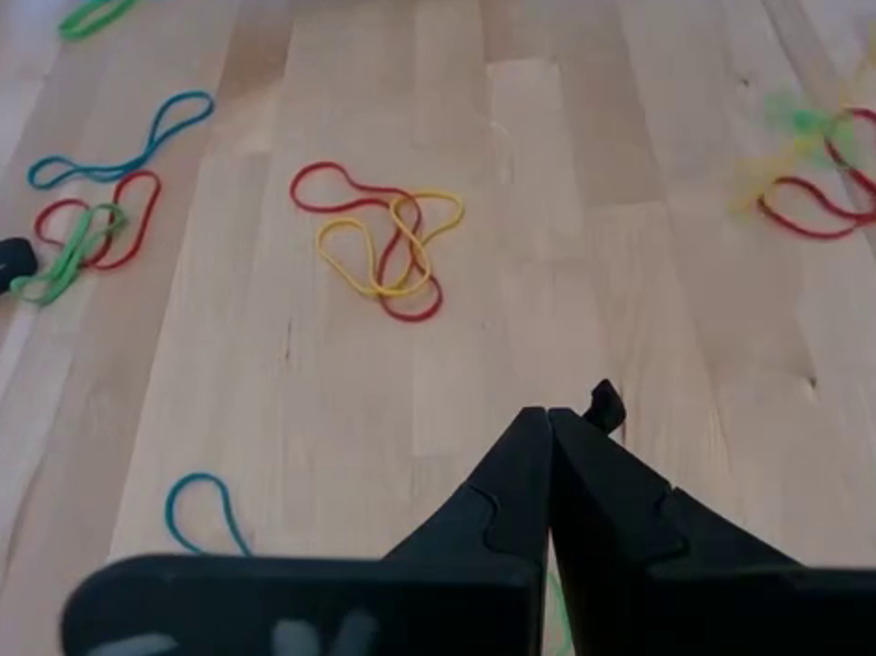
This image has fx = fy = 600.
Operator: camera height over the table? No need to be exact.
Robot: 27 cm
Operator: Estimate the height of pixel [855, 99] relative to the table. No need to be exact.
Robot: 0 cm
